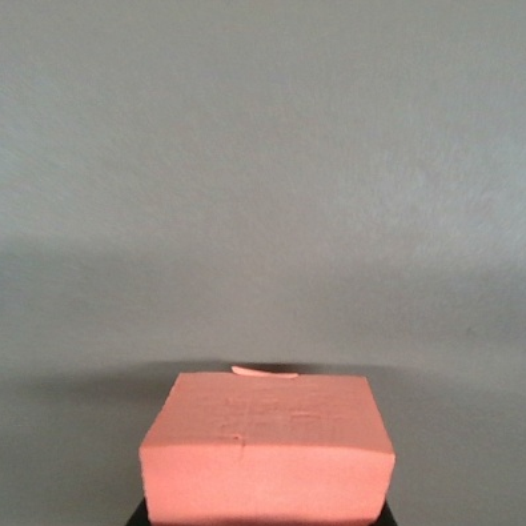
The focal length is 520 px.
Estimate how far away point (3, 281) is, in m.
0.189
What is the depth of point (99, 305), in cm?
19.4
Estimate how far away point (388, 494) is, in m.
0.217
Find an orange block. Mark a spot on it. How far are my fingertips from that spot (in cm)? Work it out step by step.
Where the fingertips would meet: pixel (268, 520), depth: about 16.4 cm
Orange block: pixel (268, 469), depth: about 12.7 cm
Forward = object depth - fingertip depth = 12.7 - 16.4 = -3.7 cm
Right of the fingertips: about 0.2 cm
Down from the fingertips: about -2.7 cm
Total distance = sqrt(forward^2 + right^2 + down^2) = sqrt((-3.7)^2 + 0.2^2 + (-2.7)^2) = 4.6 cm
